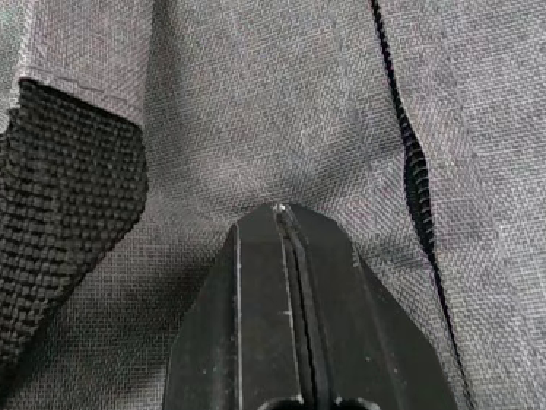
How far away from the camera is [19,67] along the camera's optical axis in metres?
0.082

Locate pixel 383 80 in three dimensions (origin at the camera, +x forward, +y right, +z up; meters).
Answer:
(0.091, 0.017, 0.020)

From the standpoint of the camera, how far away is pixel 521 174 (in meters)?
0.087

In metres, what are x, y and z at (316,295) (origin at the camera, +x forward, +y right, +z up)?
(0.070, 0.005, -0.011)

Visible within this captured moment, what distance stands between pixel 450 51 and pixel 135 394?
0.072m

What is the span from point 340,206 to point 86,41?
0.164ft

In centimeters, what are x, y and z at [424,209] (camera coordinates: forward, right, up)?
(9.1, 2.3, -0.1)

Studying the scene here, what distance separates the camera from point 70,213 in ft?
0.256

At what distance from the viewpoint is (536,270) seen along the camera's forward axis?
3.25 inches

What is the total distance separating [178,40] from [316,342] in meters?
0.060

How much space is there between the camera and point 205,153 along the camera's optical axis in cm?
9.8

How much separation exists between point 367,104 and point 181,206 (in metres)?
0.036

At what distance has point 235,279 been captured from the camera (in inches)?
2.77

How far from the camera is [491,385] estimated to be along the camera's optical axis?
8.2 cm

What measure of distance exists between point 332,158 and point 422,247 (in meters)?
0.020

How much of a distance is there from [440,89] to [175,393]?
59mm

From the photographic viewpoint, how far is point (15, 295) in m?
0.075

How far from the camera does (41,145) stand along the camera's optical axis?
78 mm
